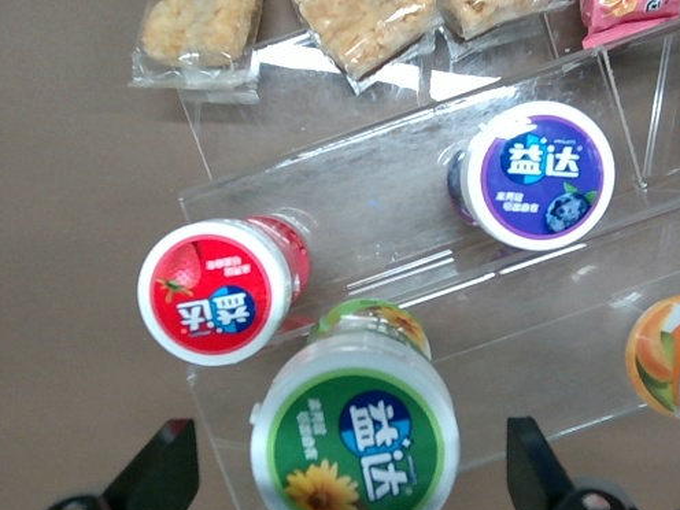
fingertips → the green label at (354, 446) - 2 cm
